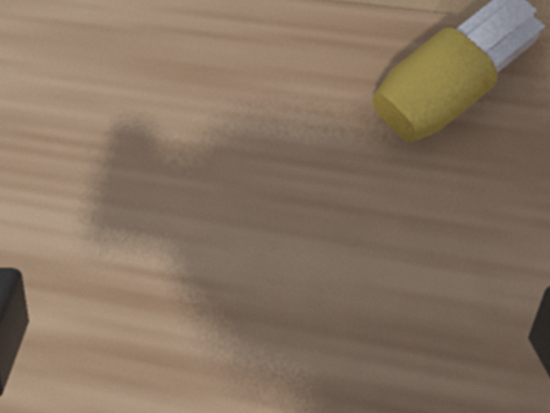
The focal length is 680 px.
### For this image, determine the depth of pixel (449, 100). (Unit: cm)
14.3 centimeters

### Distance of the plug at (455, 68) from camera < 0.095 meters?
no

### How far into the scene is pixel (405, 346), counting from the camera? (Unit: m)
0.140 meters

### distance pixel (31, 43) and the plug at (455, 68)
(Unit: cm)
9.8 centimeters

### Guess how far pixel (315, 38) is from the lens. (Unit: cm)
16.1 centimeters

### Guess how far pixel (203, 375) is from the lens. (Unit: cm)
13.8 centimeters

